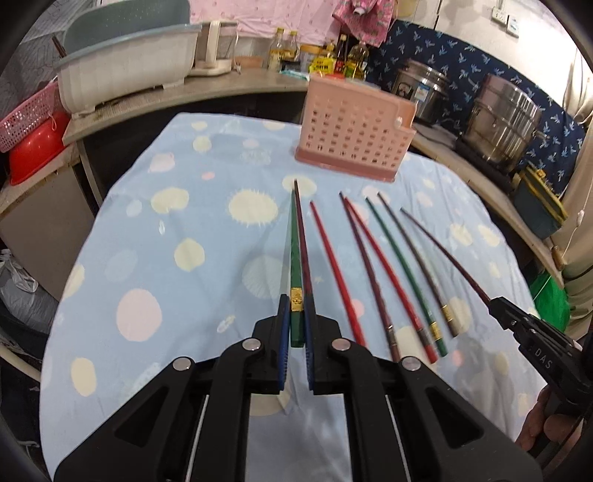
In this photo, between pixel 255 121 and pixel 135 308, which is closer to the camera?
pixel 135 308

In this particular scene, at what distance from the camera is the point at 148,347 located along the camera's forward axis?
14.0cm

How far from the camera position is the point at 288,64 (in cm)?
80.4

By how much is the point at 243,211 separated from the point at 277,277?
9.7cm

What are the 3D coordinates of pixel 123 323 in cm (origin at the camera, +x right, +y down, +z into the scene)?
(-14.9, 7.1, 14.6)

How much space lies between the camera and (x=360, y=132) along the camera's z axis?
320 millimetres

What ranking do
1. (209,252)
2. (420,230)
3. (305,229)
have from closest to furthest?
1. (209,252)
2. (305,229)
3. (420,230)

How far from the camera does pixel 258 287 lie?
0.205 meters

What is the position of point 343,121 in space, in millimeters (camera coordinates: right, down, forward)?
(71, -182, 308)

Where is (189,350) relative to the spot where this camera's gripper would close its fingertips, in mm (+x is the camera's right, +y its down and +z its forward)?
(-84, 51, 20)

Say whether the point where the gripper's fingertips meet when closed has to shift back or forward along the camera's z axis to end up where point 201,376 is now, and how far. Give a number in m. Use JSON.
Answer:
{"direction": "back", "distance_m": 0.070}

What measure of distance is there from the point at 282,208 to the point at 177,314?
0.174m

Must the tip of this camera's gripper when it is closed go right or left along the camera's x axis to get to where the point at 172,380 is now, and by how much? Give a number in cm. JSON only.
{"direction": "left", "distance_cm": 3.6}

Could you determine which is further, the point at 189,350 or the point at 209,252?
the point at 209,252

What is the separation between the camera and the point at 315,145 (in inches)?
13.78

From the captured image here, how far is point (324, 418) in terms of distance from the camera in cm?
13.4

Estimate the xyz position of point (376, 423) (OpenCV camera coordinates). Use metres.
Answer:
(0.019, 0.044, 0.039)

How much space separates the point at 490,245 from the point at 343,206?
317mm

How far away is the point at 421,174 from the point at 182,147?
483 millimetres

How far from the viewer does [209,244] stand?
0.224m

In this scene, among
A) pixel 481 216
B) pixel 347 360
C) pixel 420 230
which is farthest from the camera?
pixel 481 216

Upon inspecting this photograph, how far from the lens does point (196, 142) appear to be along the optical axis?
0.350 m

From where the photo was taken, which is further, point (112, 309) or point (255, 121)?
point (255, 121)

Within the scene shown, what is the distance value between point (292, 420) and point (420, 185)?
445 millimetres

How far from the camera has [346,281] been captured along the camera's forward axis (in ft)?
0.744

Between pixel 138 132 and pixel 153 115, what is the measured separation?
0.094 metres

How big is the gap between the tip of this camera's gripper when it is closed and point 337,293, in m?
0.096
